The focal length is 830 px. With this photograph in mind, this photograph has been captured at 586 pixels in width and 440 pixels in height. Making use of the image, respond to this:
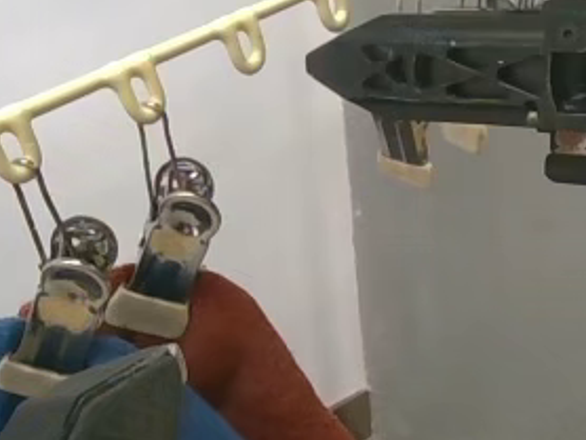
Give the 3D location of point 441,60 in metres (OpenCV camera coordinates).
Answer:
(0.039, -0.041, 0.217)

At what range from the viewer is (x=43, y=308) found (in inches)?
8.23

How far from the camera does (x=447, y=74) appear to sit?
21.9cm

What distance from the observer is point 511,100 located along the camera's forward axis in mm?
213

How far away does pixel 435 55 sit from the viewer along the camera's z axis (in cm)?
21.8

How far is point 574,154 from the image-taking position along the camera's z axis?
21.5 cm

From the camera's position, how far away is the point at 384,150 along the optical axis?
0.259 meters

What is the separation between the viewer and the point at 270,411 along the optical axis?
0.259 m

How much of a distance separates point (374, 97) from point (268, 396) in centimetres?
9.7

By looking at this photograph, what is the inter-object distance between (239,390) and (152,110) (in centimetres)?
9.2

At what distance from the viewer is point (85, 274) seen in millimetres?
207

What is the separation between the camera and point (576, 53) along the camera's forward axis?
19.9cm

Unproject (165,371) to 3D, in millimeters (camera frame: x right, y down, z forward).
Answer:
(-16, 20, 107)

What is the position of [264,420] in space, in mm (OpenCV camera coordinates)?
(-9, 63, 259)
